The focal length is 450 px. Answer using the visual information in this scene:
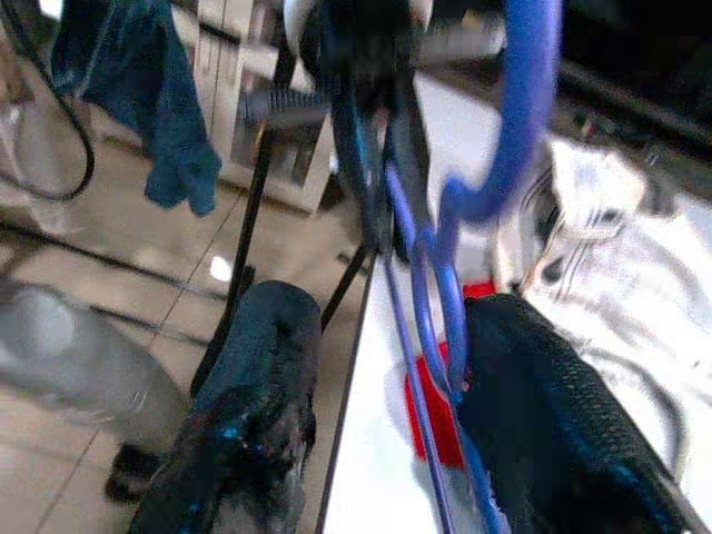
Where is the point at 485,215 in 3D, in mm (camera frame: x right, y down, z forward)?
(19, -7, 66)

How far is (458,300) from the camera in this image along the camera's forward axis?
0.297 ft

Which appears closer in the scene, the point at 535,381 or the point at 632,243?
the point at 535,381

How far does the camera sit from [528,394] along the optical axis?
0.067 meters

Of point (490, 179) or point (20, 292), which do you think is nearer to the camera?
point (490, 179)

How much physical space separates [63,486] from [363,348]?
2.558 ft

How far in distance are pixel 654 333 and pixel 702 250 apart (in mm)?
73

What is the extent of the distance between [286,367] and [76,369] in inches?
17.73

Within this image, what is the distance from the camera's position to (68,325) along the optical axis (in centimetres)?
42.5

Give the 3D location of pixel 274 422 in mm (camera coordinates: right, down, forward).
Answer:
(-11, 22, 62)

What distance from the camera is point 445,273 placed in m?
0.092

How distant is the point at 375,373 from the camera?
33.0 cm

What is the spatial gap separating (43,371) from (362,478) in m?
0.315

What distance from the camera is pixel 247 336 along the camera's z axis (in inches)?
2.90

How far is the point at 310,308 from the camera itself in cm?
8.7

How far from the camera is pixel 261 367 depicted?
0.221 feet

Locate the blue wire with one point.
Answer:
(446, 302)

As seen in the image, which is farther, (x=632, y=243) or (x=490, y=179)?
(x=632, y=243)
